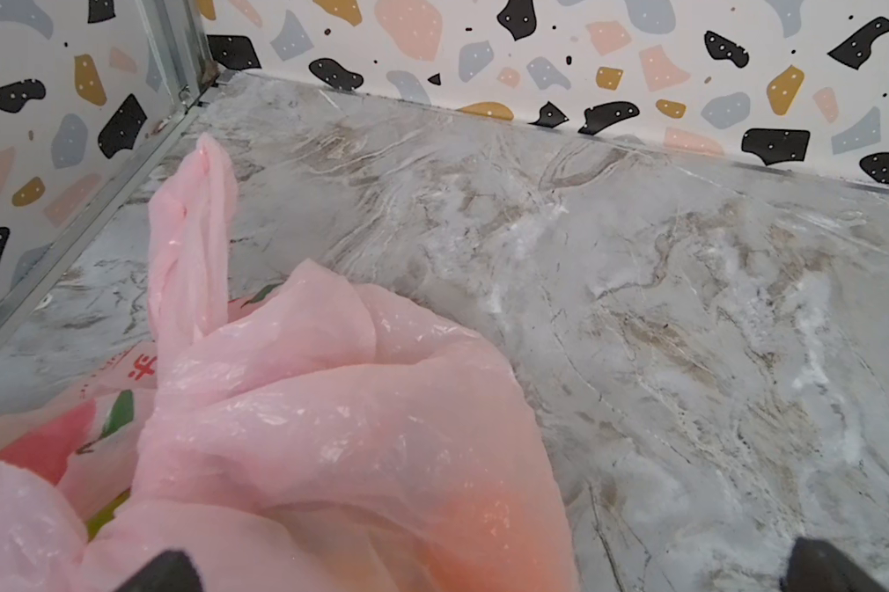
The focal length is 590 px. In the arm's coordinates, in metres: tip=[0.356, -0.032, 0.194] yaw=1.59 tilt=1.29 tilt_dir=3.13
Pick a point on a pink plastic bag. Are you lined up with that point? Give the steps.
Pink plastic bag: at (340, 464)
Going straight down, the gripper lands: below the image
Gap right in the image ~ -0.042 m
Gap up in the image ~ 0.057 m
Image right, in the arm's axes = (cos(yaw), sin(yaw)) = (cos(1.59), sin(1.59)) = (-0.019, 1.000)
Image up, in the arm's axes = (-sin(yaw), cos(yaw)) = (-1.000, -0.019)
Move = gap right * image right + gap up * image up = -0.042 * (-0.019, 1.000) + 0.057 * (-1.000, -0.019) = (-0.056, -0.043) m
New position = tip + move = (0.356, -0.032) + (-0.056, -0.043) = (0.300, -0.075) m
Length of the move = sqrt((-0.056)**2 + (-0.043)**2) = 0.071 m
Lined up (within 0.02 m)? 0.071 >= 0.02, so no
